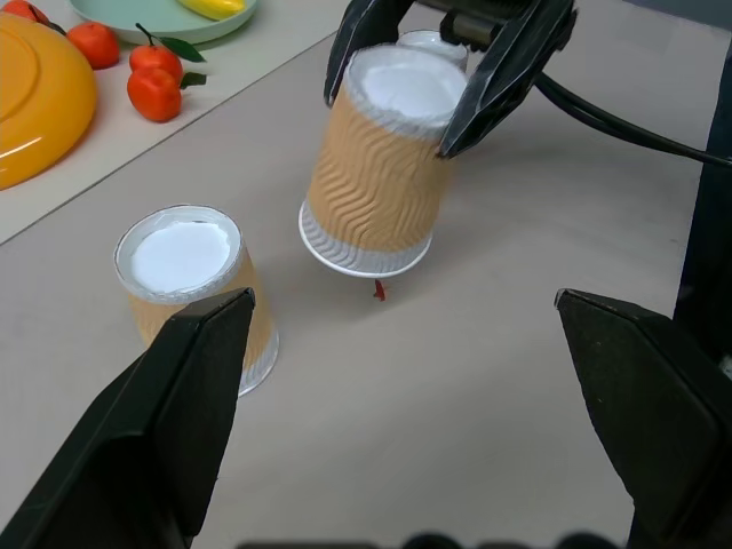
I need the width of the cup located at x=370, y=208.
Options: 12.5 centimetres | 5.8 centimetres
5.8 centimetres
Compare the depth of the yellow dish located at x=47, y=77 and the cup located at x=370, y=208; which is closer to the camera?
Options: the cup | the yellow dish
the cup
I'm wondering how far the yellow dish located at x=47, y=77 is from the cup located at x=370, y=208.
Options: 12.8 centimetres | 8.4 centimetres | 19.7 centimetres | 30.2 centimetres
30.2 centimetres
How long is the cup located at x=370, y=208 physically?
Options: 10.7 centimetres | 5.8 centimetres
10.7 centimetres
